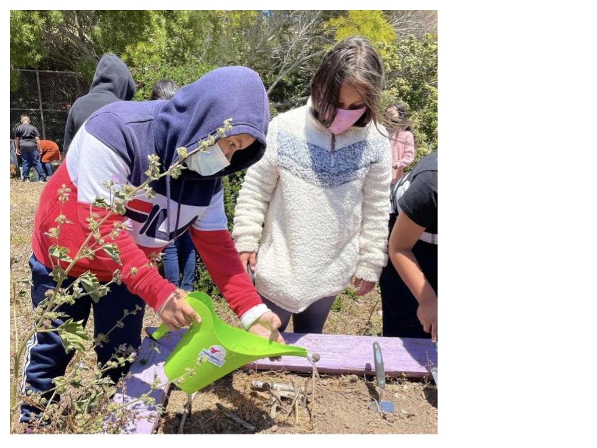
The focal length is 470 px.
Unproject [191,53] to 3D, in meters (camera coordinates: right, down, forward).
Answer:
(-0.71, -1.13, 3.14)

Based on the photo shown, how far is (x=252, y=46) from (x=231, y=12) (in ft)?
3.40

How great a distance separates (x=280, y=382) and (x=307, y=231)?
1.71 ft

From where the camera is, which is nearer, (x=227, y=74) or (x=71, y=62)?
(x=227, y=74)

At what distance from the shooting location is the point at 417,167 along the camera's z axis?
5.05ft

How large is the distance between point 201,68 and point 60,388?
273cm

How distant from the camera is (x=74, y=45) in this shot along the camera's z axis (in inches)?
92.3

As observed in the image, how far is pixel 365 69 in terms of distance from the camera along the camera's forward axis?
1507 mm

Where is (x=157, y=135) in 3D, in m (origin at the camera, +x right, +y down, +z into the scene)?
(-0.34, -0.22, 1.16)

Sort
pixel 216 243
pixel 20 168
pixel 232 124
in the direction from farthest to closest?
pixel 20 168 > pixel 216 243 > pixel 232 124

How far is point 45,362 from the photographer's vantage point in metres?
1.38

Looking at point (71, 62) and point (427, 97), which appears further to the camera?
point (427, 97)

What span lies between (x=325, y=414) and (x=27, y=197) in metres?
1.56

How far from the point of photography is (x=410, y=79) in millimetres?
4125

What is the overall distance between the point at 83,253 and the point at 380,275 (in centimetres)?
132

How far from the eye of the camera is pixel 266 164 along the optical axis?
1.62m

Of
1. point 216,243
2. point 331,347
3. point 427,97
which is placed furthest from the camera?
point 427,97

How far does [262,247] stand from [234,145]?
2.08ft

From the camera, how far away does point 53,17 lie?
177 cm

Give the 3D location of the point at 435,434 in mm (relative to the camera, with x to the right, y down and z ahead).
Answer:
(415, 637, 1432)

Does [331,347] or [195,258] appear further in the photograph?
[195,258]

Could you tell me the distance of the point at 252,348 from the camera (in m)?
1.29

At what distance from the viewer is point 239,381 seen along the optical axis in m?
1.57
